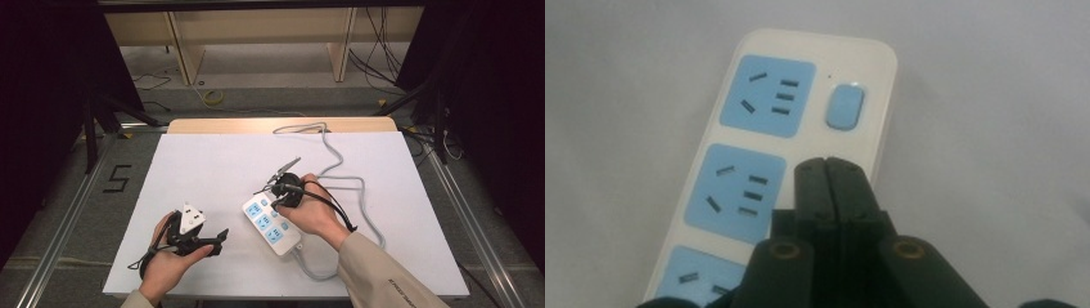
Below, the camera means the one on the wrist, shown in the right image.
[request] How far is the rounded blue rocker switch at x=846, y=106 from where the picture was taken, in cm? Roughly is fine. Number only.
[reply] 15
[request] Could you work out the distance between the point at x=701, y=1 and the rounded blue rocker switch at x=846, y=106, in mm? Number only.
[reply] 114
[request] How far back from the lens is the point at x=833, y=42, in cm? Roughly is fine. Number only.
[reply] 16
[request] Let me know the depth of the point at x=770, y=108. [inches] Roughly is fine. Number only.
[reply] 6
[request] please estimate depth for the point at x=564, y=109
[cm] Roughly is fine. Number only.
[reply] 18
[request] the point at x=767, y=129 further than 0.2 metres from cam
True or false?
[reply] False
